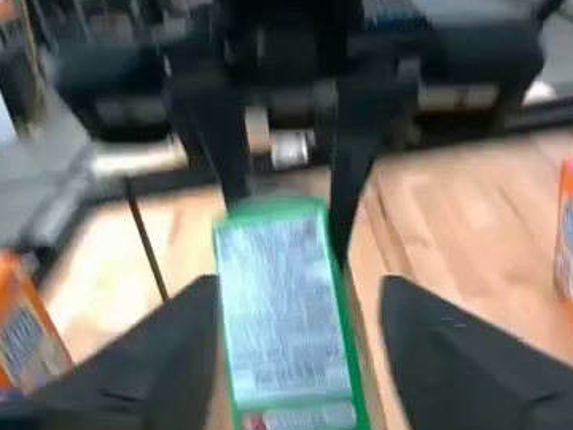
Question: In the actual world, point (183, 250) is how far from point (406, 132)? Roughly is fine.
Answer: Approximately 44cm

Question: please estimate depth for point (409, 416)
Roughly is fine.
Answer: Approximately 9cm

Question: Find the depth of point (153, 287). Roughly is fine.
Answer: Approximately 56cm

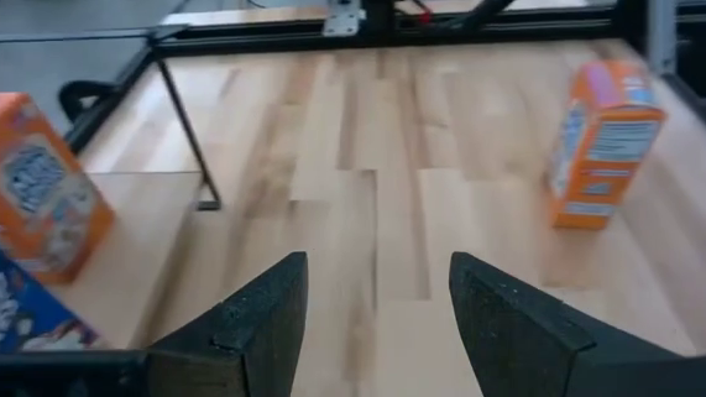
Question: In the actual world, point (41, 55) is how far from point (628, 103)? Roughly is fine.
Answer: Approximately 341cm

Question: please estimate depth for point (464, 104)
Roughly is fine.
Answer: Approximately 50cm

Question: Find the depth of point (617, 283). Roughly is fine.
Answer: Approximately 32cm

